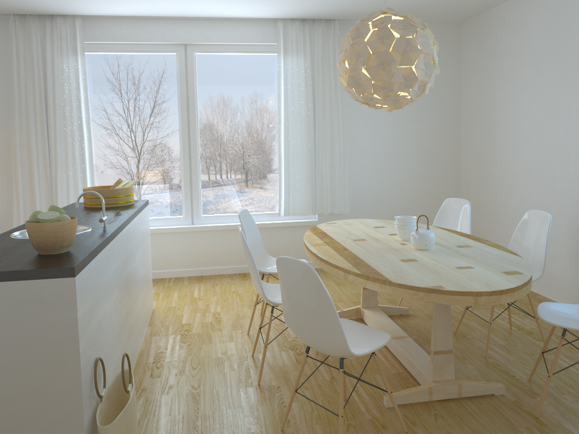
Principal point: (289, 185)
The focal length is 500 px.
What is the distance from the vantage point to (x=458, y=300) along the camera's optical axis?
2.22 m

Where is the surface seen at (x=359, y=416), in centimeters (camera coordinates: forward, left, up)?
(255, -36, -118)

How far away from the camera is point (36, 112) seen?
4933 millimetres

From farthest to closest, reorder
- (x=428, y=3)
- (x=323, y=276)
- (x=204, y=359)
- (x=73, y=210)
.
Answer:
(x=323, y=276) > (x=428, y=3) > (x=73, y=210) > (x=204, y=359)

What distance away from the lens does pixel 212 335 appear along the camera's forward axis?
12.1 feet

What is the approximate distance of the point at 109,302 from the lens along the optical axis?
249 centimetres

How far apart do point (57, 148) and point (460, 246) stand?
3905 mm

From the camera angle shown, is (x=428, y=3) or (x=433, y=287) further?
(x=428, y=3)

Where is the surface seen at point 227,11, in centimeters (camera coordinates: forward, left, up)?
(489, 61, 171)

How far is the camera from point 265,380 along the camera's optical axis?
297 cm

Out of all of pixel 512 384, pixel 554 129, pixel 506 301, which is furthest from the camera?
pixel 554 129

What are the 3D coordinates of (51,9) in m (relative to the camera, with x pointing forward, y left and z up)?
(4.70, 2.24, 1.65)

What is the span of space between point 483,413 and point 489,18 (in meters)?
3.96

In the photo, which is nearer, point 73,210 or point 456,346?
point 456,346

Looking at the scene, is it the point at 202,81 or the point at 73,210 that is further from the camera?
the point at 202,81

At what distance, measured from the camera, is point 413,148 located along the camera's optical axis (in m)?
5.68

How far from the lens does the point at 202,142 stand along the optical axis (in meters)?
5.38

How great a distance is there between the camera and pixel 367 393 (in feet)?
9.12

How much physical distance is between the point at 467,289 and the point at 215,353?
184 centimetres

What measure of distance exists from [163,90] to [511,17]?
11.5ft

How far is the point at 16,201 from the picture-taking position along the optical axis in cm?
497

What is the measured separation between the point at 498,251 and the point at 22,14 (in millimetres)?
4778

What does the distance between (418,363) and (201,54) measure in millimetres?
3804
